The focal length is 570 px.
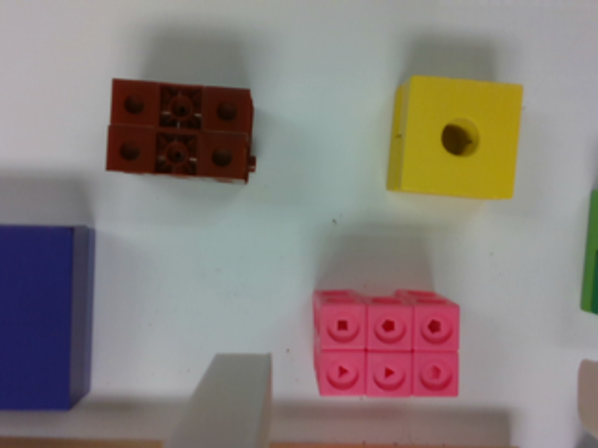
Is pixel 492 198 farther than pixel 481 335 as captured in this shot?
No

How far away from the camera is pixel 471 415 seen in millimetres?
286

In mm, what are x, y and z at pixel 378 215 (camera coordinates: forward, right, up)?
(281, 38, 4)

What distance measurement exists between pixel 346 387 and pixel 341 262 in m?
0.063

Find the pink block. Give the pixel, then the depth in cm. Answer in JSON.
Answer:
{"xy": [387, 342], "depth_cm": 24.4}

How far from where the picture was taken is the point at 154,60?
274 mm

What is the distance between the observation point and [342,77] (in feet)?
0.913

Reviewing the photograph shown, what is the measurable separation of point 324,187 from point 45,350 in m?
0.144

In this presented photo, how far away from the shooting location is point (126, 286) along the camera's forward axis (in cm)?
27.6

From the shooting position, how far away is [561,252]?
0.286 m

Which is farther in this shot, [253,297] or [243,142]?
[253,297]

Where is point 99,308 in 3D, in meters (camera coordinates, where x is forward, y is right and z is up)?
(0.275, -0.096, -0.041)

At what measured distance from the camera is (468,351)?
28.5 cm

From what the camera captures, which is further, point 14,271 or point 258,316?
point 258,316

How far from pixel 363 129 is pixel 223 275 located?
98 millimetres

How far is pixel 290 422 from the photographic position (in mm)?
281

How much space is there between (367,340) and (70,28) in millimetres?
198

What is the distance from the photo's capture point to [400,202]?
0.923ft
